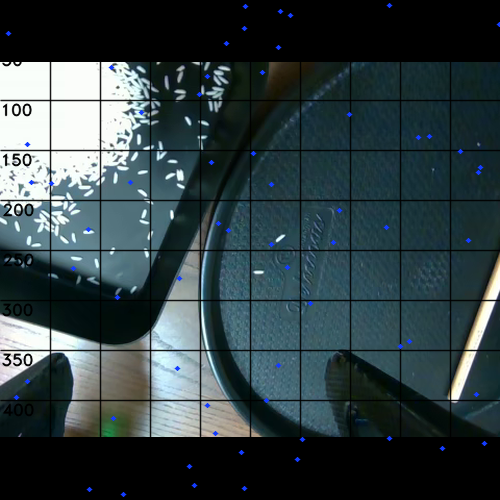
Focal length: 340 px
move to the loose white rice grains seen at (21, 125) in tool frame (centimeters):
10.0 to the left, 5.2 up, 12.9 forward
